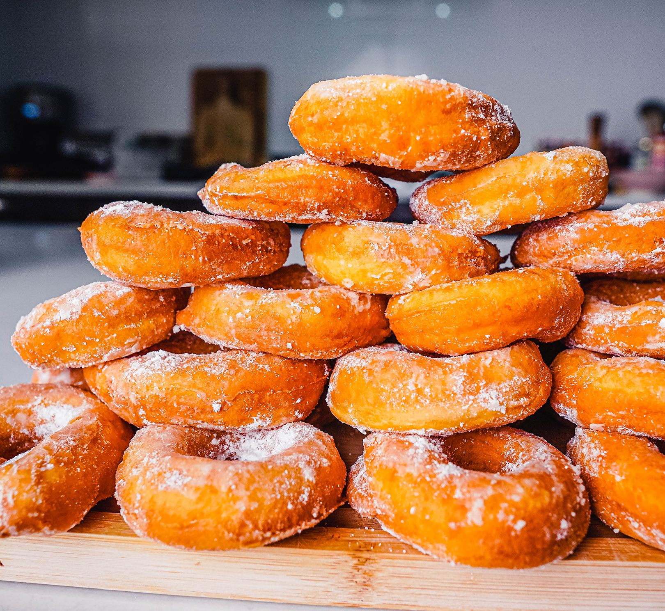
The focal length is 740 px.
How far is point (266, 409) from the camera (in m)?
0.294
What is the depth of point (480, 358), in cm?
27.7
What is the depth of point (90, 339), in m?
0.296
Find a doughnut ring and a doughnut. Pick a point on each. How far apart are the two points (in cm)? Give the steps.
Doughnut ring: pixel (473, 496), depth ≈ 24.9 cm
Doughnut: pixel (210, 388), depth ≈ 28.4 cm
Gap in the image plane ≈ 10.0 cm
Depth gap = 28.4 - 24.9 = 3.5 cm
Distance = √(gap in the image plane² + depth gap²) = √(10.0² + 3.5²) = 10.6 cm
